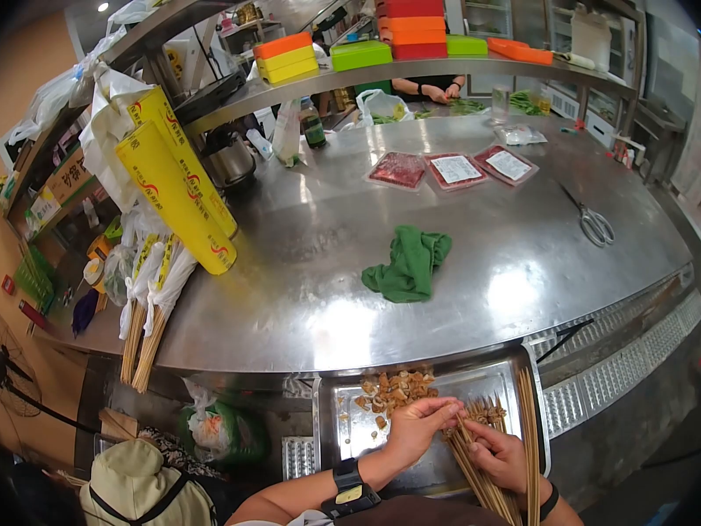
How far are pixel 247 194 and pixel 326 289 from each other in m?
0.47

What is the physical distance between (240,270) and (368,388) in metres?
0.37

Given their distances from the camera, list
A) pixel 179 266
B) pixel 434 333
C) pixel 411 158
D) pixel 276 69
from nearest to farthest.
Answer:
pixel 434 333 < pixel 276 69 < pixel 179 266 < pixel 411 158

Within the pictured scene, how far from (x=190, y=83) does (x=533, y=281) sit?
1.05m

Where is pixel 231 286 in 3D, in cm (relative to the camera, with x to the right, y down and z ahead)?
(-26.0, 5.3, 54.7)

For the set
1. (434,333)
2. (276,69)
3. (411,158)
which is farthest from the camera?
(411,158)

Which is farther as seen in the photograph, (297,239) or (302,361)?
(297,239)

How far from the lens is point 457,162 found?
62.5 centimetres

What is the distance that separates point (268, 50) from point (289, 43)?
0.159 ft

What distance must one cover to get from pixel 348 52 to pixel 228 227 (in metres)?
0.49

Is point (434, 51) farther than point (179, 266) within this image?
No

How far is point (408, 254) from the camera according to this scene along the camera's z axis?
1.385 feet

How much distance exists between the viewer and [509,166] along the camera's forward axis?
584 mm

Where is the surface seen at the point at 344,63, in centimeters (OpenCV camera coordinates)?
(-1.3, -38.5, 41.8)

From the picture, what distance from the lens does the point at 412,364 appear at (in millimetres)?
445

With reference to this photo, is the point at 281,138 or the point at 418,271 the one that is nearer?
the point at 418,271

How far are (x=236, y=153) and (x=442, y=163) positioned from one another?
0.58 meters

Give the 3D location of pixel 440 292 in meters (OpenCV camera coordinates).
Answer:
(0.152, 0.050, 0.439)

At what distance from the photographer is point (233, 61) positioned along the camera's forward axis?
2.42m

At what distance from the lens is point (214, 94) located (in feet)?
1.49

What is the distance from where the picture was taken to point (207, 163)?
2.241 ft

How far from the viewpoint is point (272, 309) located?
0.48m

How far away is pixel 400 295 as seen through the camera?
0.44 m
